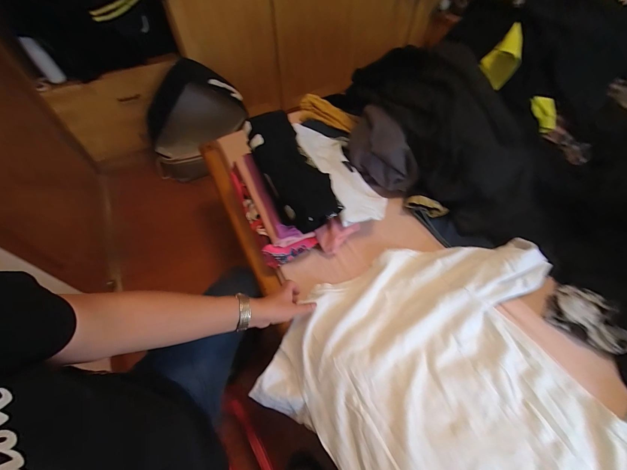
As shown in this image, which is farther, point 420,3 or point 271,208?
point 420,3

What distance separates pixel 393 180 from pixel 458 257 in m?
0.28

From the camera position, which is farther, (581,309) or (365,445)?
(581,309)

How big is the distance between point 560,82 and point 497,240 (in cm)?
37.5

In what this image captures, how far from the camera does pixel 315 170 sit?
676 millimetres

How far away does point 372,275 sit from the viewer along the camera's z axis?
0.67 meters

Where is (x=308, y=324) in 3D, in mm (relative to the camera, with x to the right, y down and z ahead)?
(-12, 203, 623)

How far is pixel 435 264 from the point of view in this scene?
2.221 ft

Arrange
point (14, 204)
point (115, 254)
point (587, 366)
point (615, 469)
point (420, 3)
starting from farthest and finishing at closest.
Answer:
point (420, 3) → point (115, 254) → point (14, 204) → point (587, 366) → point (615, 469)

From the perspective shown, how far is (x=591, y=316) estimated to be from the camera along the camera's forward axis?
57.5 cm

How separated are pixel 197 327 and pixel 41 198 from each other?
0.94m

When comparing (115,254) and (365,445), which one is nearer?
(365,445)

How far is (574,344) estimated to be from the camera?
60.1 cm

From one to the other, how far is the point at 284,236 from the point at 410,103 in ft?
1.60

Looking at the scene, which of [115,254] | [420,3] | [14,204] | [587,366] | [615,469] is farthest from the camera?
[420,3]

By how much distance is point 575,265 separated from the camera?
25.51 inches

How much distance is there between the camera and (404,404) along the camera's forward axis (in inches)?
20.85

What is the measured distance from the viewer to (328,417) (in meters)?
0.54

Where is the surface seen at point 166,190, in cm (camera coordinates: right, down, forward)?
(-84.7, -25.6, 158.3)

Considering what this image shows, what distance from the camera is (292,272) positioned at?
711mm

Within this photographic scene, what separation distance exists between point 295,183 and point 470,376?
0.56 meters

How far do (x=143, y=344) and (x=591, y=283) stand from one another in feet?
3.02

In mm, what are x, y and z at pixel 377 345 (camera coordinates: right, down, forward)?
(136, 236, 585)
